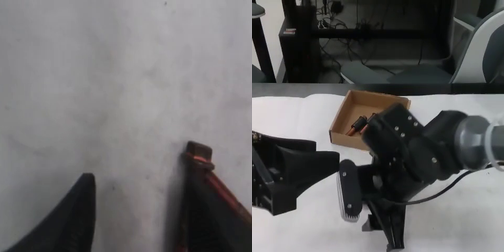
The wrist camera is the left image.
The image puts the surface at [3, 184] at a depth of 13.7 cm.
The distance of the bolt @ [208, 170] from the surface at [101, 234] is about 6.5 cm.
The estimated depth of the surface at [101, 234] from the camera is 14.4 cm.
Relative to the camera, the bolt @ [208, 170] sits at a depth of 13.6 cm.
